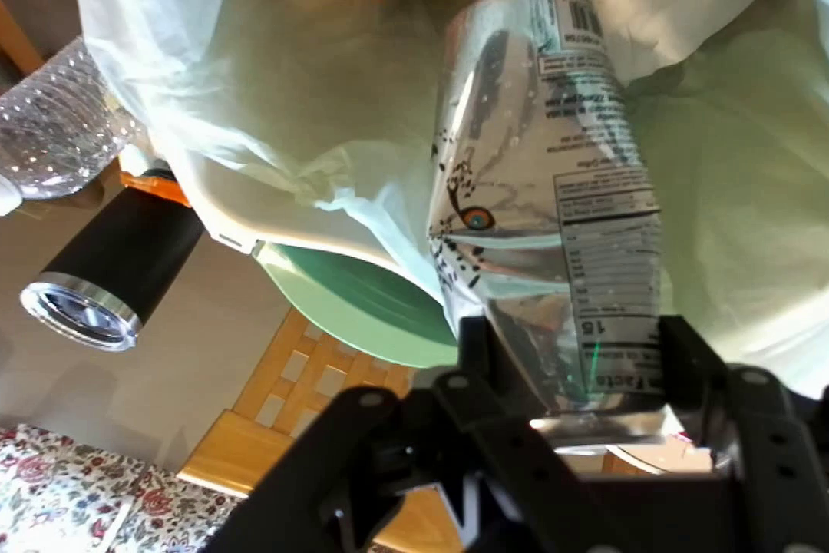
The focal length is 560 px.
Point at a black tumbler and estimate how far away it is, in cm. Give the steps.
Location: (118, 264)
Endpoints: (67, 336), (155, 193)
Size in the image = sqrt((155 - 67)^2 + (336 - 193)^2) = 168 px
Real size: about 14.8 cm
Depth = focal length * real size / size in the image = 560 * 14.8 / 168 = 49.3 cm
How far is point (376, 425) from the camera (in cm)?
10.8
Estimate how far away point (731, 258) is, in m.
0.23
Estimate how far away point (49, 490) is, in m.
1.10
